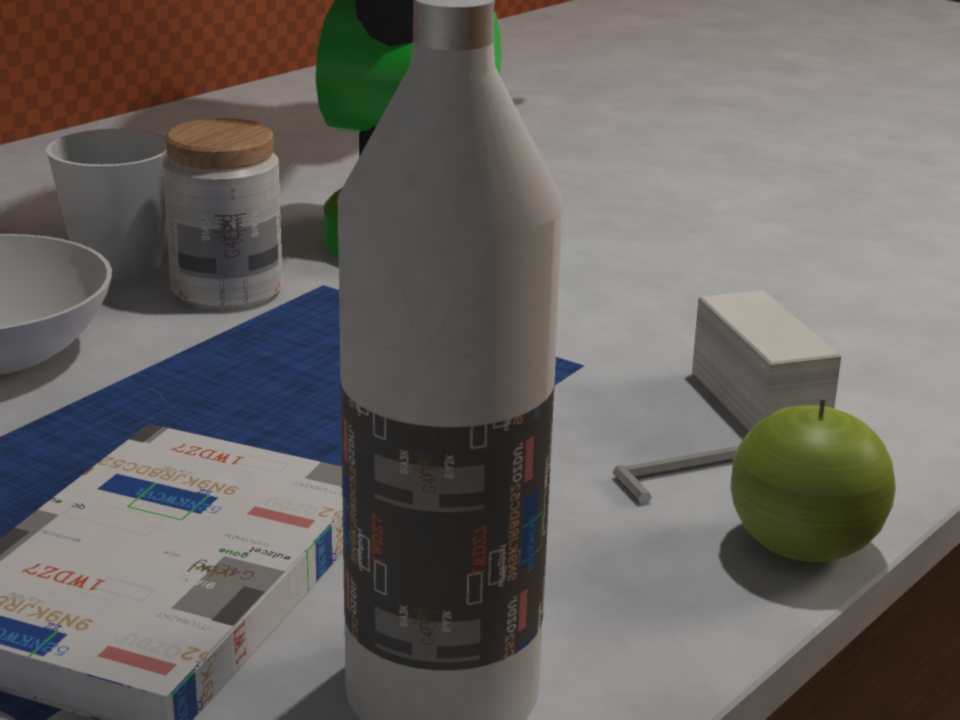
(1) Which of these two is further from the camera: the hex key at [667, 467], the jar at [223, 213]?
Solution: The jar
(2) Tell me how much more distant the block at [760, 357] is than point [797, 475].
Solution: 142 mm
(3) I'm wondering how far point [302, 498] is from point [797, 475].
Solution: 252 mm
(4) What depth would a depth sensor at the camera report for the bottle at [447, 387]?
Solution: 599 mm
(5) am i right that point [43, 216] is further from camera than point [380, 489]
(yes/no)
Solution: Yes
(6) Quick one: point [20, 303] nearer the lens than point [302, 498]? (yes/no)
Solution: No
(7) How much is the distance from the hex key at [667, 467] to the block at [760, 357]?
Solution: 88 mm
